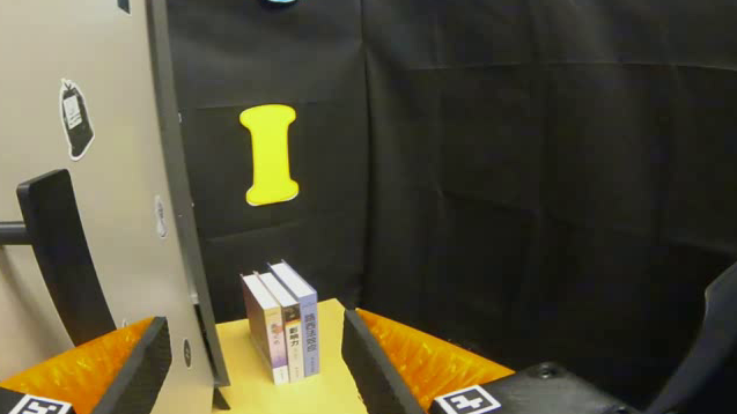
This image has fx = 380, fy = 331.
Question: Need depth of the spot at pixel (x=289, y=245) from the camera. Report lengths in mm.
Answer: 1030

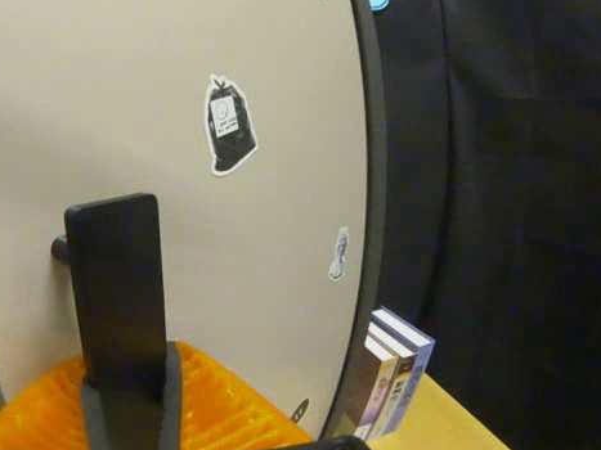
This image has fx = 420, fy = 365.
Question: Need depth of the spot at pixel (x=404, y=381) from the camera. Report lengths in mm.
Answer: 599

